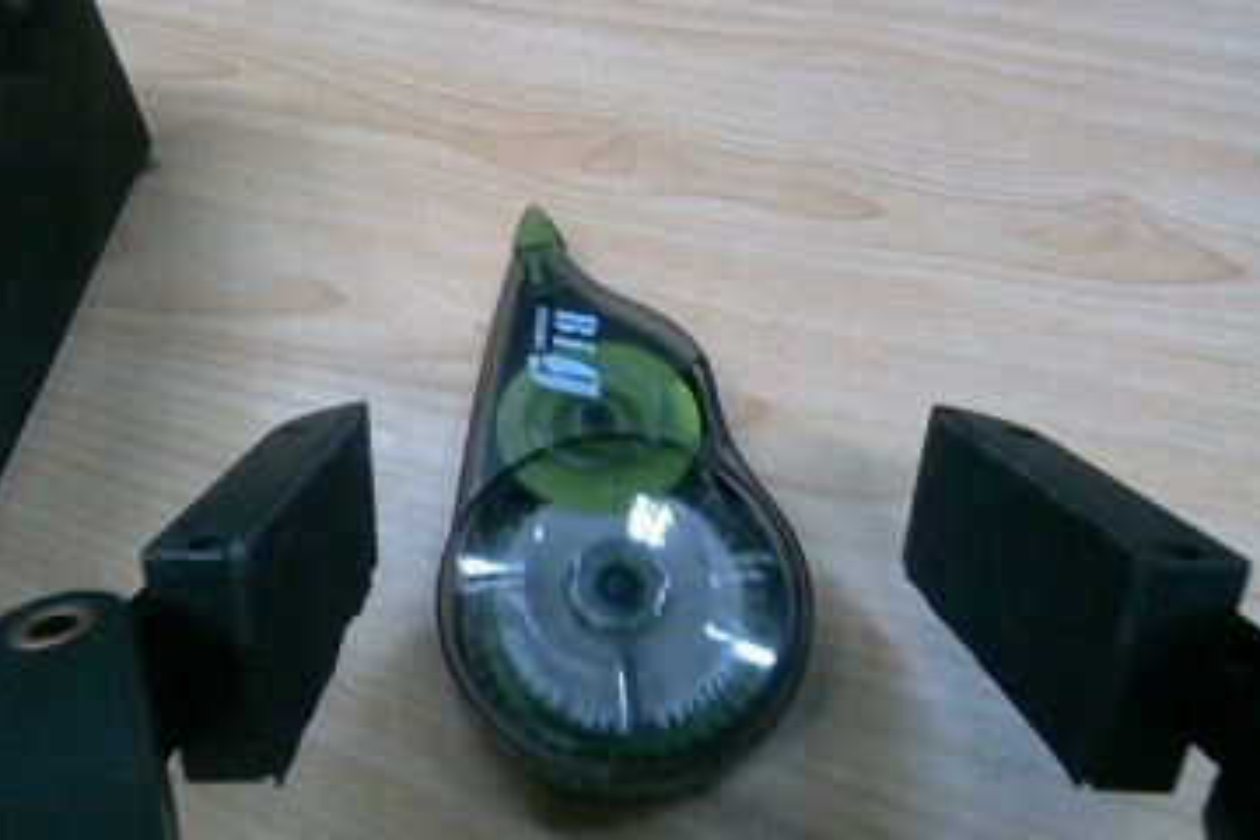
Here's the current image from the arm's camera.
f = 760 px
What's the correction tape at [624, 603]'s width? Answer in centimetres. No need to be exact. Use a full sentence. Width-wise, the correction tape at [624, 603] comes in at 5 centimetres.
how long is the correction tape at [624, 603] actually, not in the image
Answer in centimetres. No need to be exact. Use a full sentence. Physically, the correction tape at [624, 603] is about 7 centimetres in length.
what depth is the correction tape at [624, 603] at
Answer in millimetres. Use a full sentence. The correction tape at [624, 603] lies at roughly 98 millimetres from the camera.
